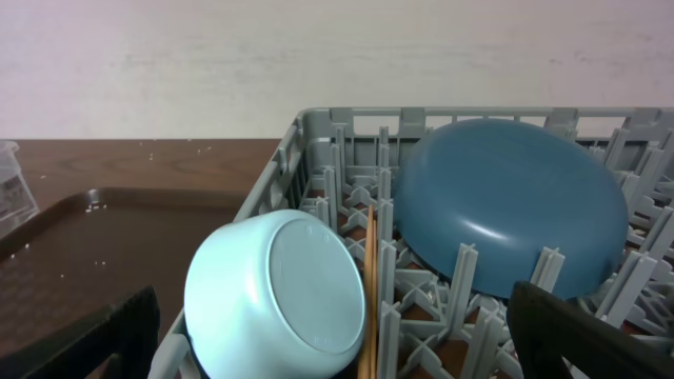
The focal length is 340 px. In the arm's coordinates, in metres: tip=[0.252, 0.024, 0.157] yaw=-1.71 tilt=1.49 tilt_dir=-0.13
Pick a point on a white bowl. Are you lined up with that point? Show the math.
White bowl: at (275, 298)
Spot straight below the gripper: below the picture
Error right in the picture ≈ -0.033 m
Error up in the picture ≈ 0.055 m
Picture right, in the arm's axes = (cos(yaw), sin(yaw)) = (cos(-1.71), sin(-1.71)) = (-0.139, -0.990)
Picture up, in the arm's axes = (-sin(yaw), cos(yaw)) = (0.990, -0.139)
Move = error right · picture right + error up · picture up = -0.033 · (-0.139, -0.990) + 0.055 · (0.990, -0.139) = (0.059, 0.025) m
New position = tip + move = (0.252, 0.024) + (0.059, 0.025) = (0.311, 0.049) m
Distance to move = √(0.059² + 0.025²) = 0.064 m
Lined up (within 0.02 m)? 0.064 ≥ 0.02, so no
